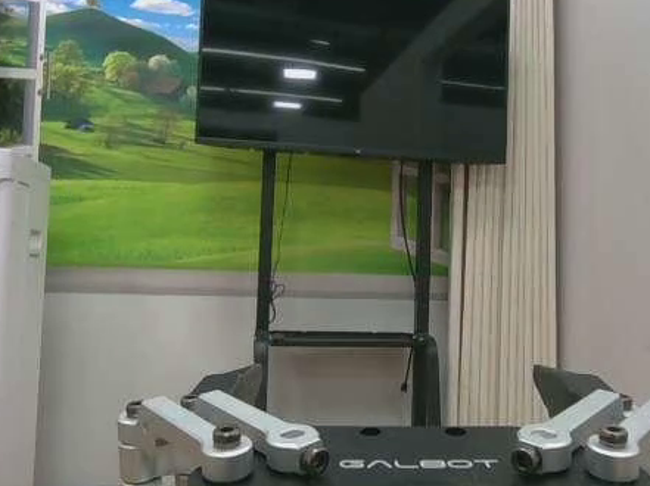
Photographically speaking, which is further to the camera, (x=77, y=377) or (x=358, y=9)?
(x=77, y=377)

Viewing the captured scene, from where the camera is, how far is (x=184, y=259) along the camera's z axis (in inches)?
76.90

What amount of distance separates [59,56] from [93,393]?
3.625 ft

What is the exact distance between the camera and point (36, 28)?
6.365ft

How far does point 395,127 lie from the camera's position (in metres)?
1.766

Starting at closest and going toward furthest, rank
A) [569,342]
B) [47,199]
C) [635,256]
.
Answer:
[635,256], [47,199], [569,342]

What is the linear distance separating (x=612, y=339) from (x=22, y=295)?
161.9 centimetres

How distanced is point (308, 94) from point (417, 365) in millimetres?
933

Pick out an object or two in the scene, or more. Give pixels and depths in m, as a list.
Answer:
- television [351, 61]: 1.750 m

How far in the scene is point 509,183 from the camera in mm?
1894

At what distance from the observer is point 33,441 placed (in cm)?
165.1

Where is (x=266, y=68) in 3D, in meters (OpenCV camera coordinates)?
(-0.171, -0.517, 1.723)

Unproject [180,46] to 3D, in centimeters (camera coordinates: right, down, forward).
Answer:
(-48.0, -66.0, 197.2)

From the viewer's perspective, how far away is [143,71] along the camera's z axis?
6.431ft

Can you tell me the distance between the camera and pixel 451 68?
178.3cm

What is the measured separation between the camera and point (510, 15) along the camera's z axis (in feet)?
6.285

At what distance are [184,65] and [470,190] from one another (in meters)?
1.044

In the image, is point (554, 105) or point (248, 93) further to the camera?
point (554, 105)
